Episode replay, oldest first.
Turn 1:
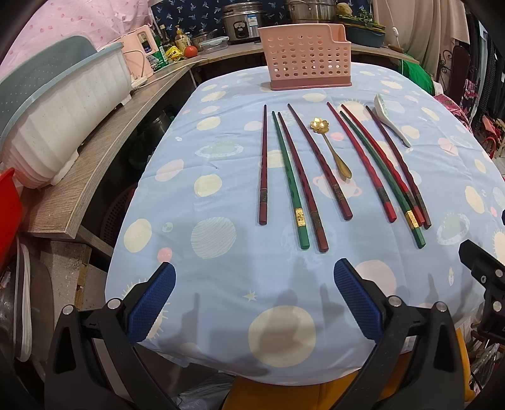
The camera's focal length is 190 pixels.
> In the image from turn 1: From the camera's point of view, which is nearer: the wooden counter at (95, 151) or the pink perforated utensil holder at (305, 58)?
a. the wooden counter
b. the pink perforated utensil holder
a
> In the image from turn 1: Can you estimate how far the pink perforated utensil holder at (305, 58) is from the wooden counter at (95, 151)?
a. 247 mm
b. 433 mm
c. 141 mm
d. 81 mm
b
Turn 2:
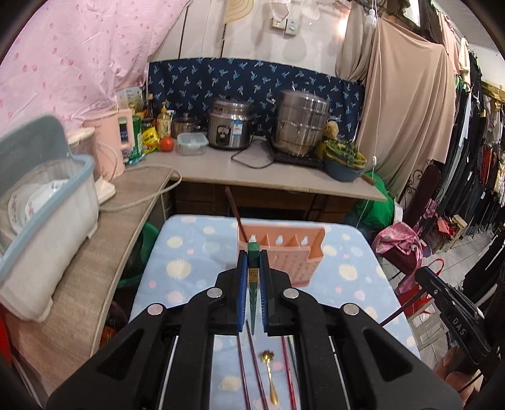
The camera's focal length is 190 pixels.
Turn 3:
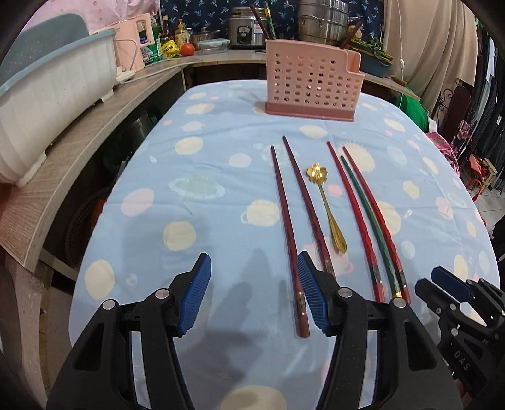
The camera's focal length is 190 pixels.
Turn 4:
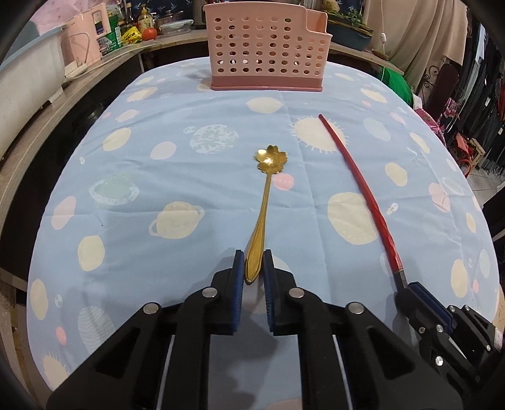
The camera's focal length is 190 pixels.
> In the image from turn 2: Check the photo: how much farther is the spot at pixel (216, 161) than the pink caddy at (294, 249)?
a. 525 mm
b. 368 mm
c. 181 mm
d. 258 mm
a
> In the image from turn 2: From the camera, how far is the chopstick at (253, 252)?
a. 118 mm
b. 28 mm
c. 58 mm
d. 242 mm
a
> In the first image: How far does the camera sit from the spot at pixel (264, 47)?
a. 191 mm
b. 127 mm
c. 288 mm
c
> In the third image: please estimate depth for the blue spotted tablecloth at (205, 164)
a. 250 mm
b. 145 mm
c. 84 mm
a
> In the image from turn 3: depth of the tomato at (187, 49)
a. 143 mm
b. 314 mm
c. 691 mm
c
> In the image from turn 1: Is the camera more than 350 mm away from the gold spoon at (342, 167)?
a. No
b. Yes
a
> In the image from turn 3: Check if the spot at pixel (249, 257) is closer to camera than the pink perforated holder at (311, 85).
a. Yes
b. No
a
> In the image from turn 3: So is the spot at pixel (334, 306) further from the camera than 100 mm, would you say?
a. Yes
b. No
b
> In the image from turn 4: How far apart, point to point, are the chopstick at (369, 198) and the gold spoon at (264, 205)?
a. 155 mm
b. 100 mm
b
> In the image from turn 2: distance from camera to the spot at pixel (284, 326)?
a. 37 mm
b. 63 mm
b
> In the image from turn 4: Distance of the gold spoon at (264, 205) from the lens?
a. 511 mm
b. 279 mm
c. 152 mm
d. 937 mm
c
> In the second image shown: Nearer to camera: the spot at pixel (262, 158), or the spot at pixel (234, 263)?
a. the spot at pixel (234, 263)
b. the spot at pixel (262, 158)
a
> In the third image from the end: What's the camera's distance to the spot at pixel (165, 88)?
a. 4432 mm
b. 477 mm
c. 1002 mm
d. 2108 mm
c
